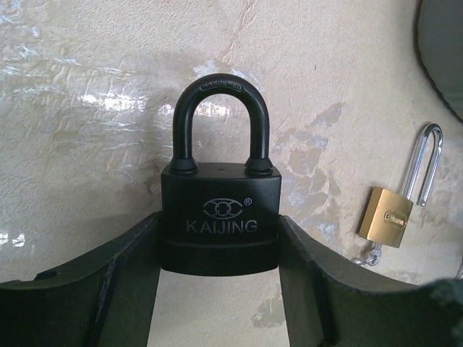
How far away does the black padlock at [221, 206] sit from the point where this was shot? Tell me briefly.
From where the picture was taken, the black padlock at [221, 206] is about 11.7 cm away.
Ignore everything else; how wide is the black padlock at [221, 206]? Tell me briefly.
The black padlock at [221, 206] is roughly 5.0 cm across.
